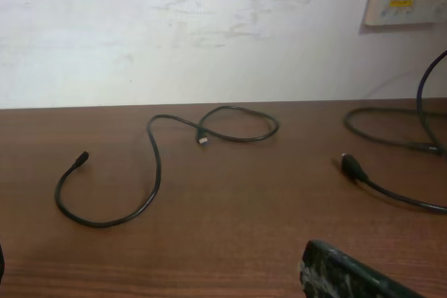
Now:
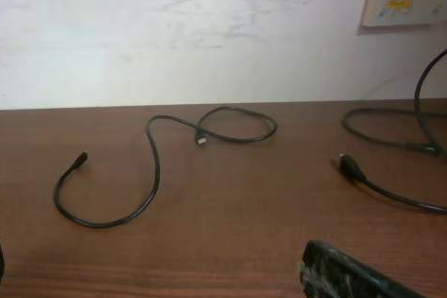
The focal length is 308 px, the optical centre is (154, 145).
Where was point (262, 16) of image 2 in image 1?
[263, 15]
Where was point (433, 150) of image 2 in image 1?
[435, 150]
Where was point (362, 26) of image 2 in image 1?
[364, 25]
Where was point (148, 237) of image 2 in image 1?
[150, 237]
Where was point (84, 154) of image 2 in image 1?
[85, 153]
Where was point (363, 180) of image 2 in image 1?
[365, 179]
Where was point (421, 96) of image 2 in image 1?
[424, 96]
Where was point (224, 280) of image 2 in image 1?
[225, 280]
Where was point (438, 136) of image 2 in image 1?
[439, 136]
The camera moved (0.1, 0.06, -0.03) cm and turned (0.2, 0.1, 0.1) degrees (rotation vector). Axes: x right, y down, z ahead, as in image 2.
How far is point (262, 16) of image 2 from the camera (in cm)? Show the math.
In image 1: (263, 15)
Lens distortion: small
Corrected for the turn = (263, 15) rotated by (-0.2, -0.1, -0.1) degrees = (262, 16)
Disparity in x = 262 − 262 = 0 px, too small to triangulate
Estimated depth ≈ 53.1 cm
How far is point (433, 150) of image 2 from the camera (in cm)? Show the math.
In image 1: (435, 150)
Lens distortion: small
Corrected for the turn = (435, 150) rotated by (-0.2, -0.1, -0.1) degrees = (434, 151)
Disparity in x = 434 − 433 = 1 px, too small to triangulate
Estimated depth ≈ 43.2 cm
